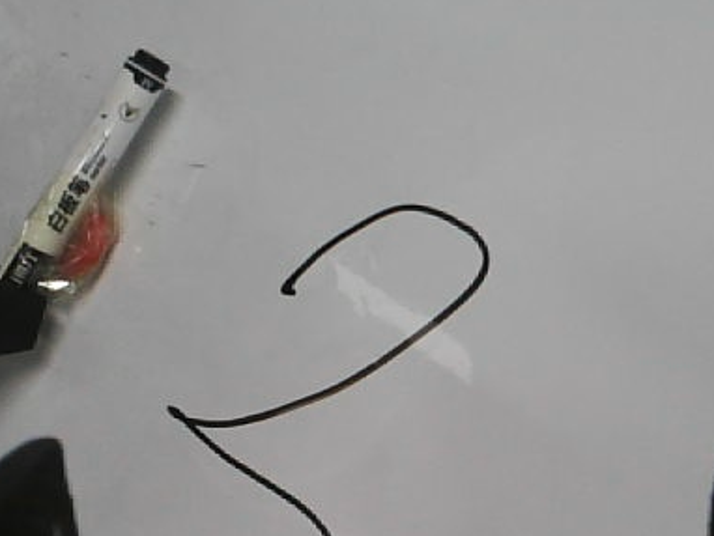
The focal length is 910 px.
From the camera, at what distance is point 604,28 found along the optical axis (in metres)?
0.261

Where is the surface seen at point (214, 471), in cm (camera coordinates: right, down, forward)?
(-4.6, 6.5, 29.8)

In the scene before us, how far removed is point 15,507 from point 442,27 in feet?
0.754

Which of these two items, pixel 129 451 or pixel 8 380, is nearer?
pixel 129 451

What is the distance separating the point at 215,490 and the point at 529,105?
0.509ft

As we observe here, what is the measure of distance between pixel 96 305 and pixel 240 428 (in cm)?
8.6

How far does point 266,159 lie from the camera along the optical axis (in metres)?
0.320

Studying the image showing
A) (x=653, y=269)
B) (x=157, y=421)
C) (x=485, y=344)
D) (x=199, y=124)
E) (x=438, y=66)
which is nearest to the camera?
(x=653, y=269)

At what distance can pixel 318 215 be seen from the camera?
30.1 centimetres

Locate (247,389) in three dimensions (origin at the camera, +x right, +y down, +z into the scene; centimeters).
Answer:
(-3.5, 3.9, 29.9)

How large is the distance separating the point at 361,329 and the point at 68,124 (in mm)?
174

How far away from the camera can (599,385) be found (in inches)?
9.33

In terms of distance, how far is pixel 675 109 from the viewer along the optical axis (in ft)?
0.799

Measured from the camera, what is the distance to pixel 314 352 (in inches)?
11.35

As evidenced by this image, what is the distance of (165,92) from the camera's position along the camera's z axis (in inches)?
14.02

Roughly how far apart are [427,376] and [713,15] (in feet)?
0.418

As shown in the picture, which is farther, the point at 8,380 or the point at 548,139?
the point at 8,380

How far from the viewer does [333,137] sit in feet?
1.004

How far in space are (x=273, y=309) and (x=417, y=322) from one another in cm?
5.4

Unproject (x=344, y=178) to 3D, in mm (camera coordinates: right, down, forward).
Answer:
(-4, -29, 299)

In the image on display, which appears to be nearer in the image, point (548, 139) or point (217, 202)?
point (548, 139)

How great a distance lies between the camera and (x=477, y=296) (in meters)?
0.262

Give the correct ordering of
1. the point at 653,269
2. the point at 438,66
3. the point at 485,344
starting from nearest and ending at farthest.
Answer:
the point at 653,269
the point at 485,344
the point at 438,66
